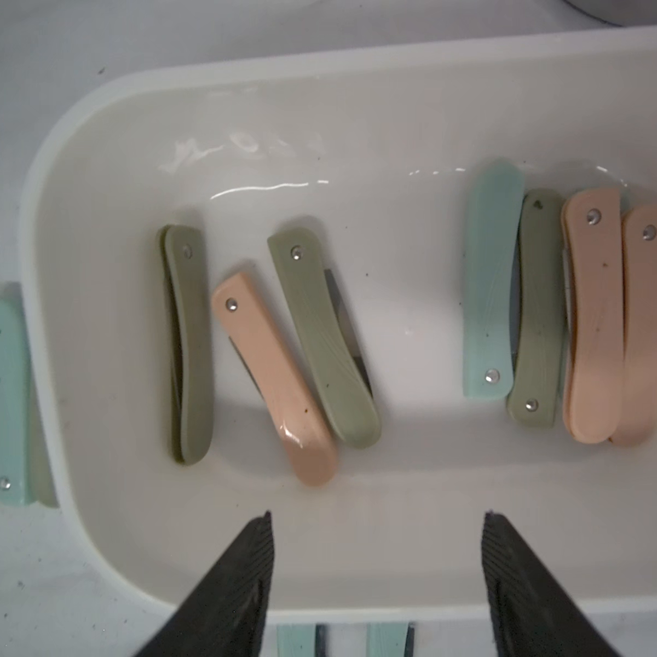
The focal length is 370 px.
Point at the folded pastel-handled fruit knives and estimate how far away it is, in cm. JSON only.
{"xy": [273, 375], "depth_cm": 17.0}
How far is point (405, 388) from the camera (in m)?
0.179
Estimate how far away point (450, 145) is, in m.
0.154
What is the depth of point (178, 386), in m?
0.161
